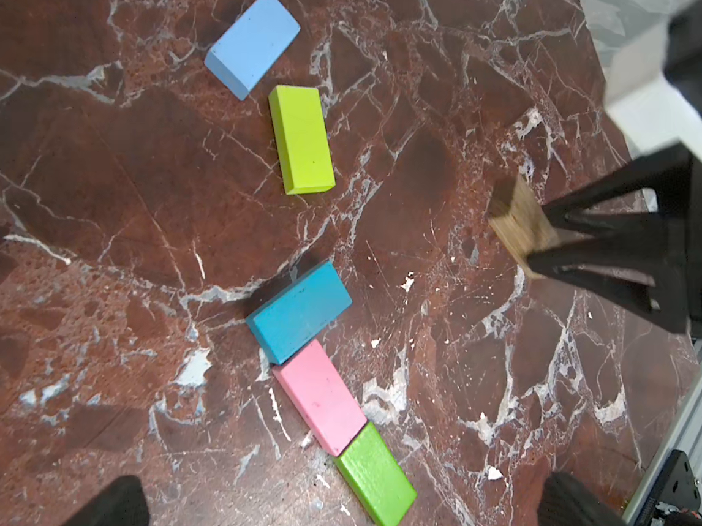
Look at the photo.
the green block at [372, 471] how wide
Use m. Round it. 0.03 m
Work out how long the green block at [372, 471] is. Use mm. 59 mm
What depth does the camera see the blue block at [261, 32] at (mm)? 250 mm
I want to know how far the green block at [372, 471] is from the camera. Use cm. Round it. 25 cm
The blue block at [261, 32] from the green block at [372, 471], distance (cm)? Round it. 26 cm
